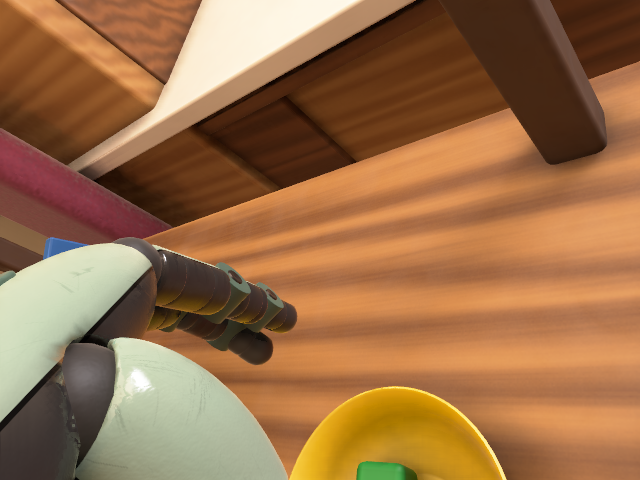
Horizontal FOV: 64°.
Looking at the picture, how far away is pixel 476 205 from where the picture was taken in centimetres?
43.2

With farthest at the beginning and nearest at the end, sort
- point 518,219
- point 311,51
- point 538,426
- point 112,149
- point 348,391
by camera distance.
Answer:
point 112,149 → point 311,51 → point 348,391 → point 518,219 → point 538,426

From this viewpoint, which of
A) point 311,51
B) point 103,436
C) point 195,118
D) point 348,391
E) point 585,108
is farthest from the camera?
point 195,118

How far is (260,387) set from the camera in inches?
19.73

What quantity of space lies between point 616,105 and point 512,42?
0.136m

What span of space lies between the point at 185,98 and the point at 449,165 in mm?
553

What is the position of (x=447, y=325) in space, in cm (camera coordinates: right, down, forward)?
(9.9, 6.6, 39.7)

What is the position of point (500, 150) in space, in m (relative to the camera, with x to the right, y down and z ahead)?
(0.156, -0.077, 0.443)

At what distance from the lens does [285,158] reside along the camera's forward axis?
1.071m

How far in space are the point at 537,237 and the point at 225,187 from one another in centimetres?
86.9

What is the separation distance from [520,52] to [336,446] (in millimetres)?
291

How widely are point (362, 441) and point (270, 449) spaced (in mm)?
309

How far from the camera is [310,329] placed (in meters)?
0.493

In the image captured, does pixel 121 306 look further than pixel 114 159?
No

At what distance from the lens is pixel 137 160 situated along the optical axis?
44.11 inches

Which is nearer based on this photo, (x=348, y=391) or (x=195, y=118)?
(x=348, y=391)

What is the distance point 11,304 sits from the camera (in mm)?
74

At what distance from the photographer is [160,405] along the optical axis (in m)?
0.072

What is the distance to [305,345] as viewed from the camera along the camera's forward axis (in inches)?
19.19

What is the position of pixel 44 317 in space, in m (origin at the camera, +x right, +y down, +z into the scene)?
(-0.040, 0.011, 0.074)

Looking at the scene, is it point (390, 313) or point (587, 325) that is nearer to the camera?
point (587, 325)

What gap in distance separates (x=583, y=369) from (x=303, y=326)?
0.842 feet

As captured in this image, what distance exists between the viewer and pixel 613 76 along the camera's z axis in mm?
403
